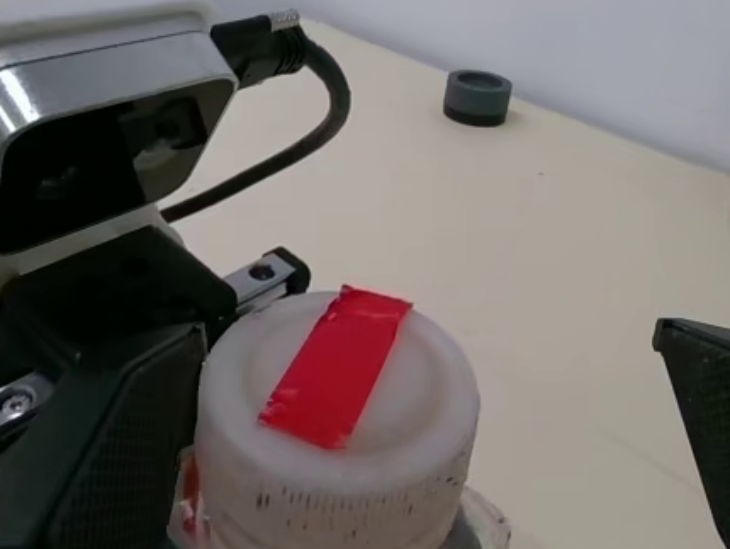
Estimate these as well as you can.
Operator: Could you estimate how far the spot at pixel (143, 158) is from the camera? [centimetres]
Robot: 11.6
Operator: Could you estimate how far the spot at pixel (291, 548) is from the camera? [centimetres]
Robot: 8.9
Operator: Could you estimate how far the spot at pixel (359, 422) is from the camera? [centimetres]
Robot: 9.1
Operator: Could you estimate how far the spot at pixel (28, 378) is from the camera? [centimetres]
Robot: 13.0
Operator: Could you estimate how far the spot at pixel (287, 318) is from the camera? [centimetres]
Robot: 11.1
